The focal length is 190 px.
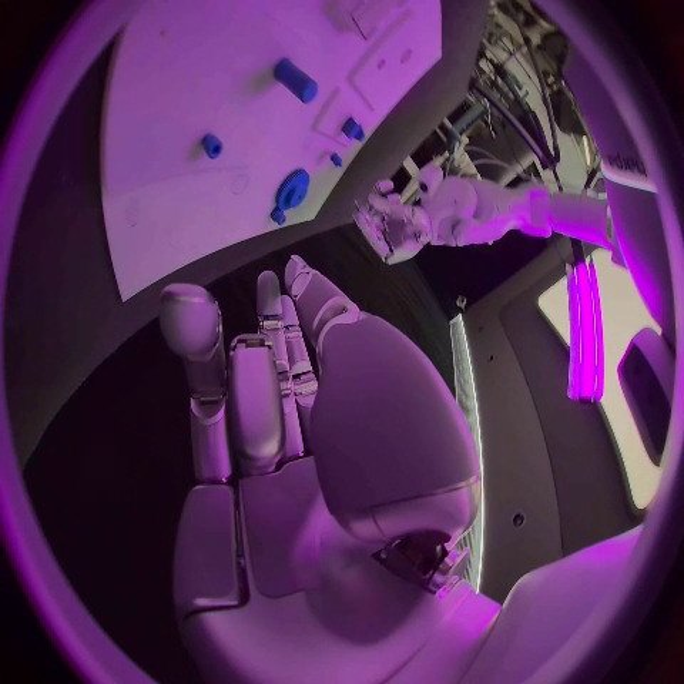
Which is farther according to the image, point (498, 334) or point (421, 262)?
point (421, 262)

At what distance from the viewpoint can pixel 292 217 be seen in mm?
334

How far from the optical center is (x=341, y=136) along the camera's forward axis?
0.741 ft

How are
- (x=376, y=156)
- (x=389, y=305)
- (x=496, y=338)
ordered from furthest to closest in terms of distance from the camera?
1. (x=496, y=338)
2. (x=389, y=305)
3. (x=376, y=156)

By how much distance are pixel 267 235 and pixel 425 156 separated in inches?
64.10

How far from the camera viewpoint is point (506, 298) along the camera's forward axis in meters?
1.98

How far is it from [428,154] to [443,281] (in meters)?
1.78

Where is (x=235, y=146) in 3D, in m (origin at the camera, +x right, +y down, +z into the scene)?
(-0.094, -0.146, 0.127)

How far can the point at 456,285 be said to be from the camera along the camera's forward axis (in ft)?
8.42

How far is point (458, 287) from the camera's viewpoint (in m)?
2.57

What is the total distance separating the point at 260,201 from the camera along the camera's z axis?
22.3 cm

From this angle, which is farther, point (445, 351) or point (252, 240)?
point (445, 351)

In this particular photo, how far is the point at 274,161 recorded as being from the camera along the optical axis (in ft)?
0.60

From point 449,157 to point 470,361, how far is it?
6.269ft

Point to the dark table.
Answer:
[86, 428]

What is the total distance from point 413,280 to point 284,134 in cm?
228.9

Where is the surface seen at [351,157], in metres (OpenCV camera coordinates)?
(0.028, -0.283, 0.301)

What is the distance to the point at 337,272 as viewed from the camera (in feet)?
3.63
